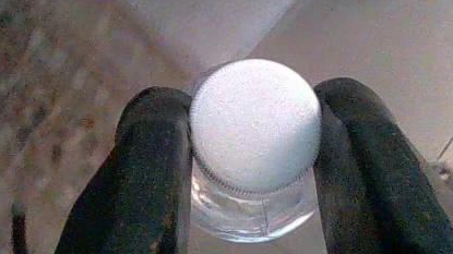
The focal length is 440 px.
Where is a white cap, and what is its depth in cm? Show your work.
Pixel: (254, 110)
Edge pixels: (255, 59), (255, 192)
Apparent size = 192 - 59 = 133 px
Physical size ≈ 2.6 cm
Distance from the camera = focal length × physical size / apparent size = 440 × 2.6 / 133 = 8.6 cm
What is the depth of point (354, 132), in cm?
7.9
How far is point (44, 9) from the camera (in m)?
0.748
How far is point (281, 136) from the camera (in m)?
0.086
